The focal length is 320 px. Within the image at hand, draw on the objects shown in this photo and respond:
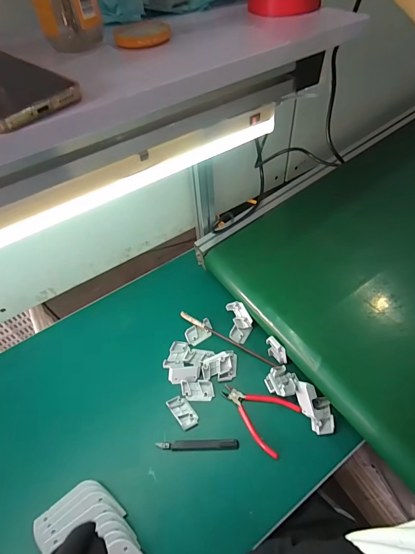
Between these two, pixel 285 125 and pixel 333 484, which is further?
pixel 333 484

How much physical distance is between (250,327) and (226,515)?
349mm

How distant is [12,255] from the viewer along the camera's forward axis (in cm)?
63.1

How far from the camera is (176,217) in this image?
82.2 centimetres

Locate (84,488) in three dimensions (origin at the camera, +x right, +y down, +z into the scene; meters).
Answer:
(-0.208, 0.358, 0.535)

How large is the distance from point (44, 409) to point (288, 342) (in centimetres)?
55.7

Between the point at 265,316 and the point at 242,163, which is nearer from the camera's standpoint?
the point at 265,316

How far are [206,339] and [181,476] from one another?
0.874ft

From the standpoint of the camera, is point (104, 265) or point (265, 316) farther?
point (104, 265)

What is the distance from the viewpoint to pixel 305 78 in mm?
375

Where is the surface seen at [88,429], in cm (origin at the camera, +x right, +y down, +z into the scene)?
(-27.9, 35.8, 74.1)

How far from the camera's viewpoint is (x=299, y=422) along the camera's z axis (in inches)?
23.61

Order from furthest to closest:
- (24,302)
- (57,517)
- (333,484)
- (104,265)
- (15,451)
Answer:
(333,484)
(104,265)
(24,302)
(15,451)
(57,517)

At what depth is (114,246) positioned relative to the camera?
783mm

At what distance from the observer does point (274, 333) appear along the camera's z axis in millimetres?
649

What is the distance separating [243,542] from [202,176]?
685 millimetres

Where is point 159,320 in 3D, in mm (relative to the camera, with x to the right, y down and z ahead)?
(-133, 121, 883)

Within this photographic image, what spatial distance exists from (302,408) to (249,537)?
0.227 m

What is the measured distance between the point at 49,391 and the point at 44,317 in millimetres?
397

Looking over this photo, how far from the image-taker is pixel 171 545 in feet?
1.686

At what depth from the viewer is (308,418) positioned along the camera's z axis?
1.977 feet

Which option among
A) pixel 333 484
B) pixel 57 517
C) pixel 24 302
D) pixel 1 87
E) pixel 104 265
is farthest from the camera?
pixel 333 484

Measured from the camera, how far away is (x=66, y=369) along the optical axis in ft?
2.491
